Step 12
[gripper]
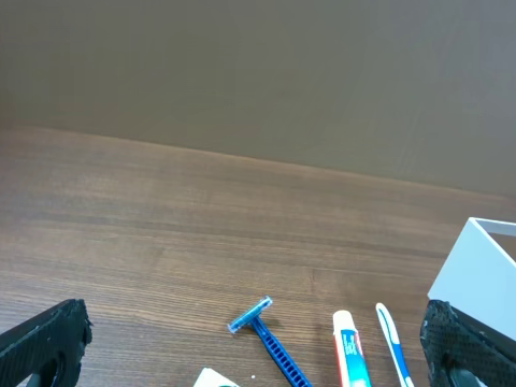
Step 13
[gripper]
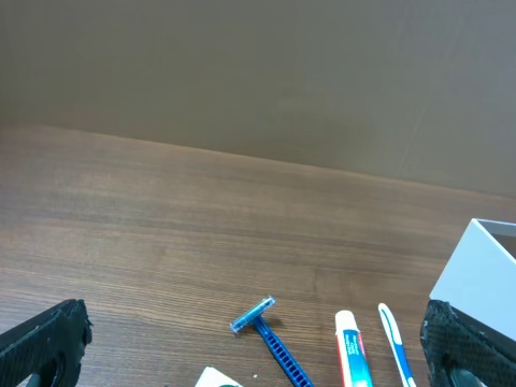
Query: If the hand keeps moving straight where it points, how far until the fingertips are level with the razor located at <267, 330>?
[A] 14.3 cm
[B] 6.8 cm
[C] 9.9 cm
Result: A
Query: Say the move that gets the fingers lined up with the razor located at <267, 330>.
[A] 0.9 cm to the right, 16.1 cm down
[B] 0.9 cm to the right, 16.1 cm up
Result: A
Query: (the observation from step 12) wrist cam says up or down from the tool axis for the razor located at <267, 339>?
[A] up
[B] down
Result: B
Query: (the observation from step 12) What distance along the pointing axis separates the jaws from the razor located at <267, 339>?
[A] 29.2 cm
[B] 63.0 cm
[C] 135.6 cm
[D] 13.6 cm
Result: D
